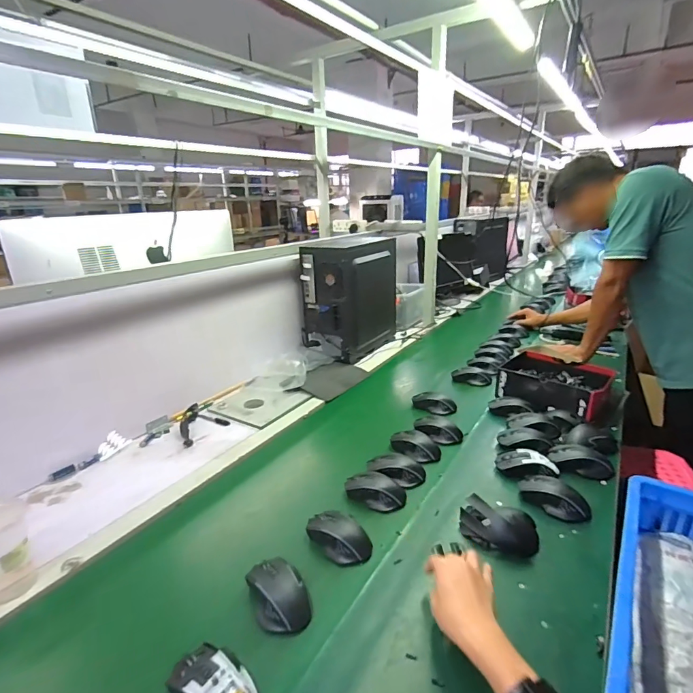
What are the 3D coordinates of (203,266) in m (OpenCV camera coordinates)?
(-0.429, -0.240, 1.255)

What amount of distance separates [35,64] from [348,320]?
3.193ft

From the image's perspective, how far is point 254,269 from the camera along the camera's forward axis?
1.337 metres

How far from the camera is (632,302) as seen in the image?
1289 mm

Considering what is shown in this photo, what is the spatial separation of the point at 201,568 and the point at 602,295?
1261mm

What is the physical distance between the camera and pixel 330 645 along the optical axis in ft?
1.758

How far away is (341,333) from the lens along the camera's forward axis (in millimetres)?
1387

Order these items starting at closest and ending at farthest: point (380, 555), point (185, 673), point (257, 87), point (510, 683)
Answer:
point (510, 683), point (185, 673), point (380, 555), point (257, 87)

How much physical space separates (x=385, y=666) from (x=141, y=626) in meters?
0.369

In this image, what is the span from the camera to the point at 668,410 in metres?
1.494

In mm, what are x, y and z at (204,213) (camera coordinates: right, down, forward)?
(-450, -422, 1324)

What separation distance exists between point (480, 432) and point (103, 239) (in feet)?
3.469

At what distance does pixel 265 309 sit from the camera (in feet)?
4.545

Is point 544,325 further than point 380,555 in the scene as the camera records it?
Yes

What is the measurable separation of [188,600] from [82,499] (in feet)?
1.110

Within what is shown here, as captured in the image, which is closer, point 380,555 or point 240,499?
point 380,555

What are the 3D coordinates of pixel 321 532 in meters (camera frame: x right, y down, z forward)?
(-0.041, 0.304, 0.683)

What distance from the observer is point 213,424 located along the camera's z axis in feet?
3.544

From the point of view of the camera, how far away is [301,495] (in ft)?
2.566

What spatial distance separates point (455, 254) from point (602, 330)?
123.3cm

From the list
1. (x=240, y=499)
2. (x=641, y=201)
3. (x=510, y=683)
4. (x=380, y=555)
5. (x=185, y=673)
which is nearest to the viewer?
(x=510, y=683)

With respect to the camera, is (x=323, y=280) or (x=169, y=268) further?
(x=323, y=280)

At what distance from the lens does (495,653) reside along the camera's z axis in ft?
1.442
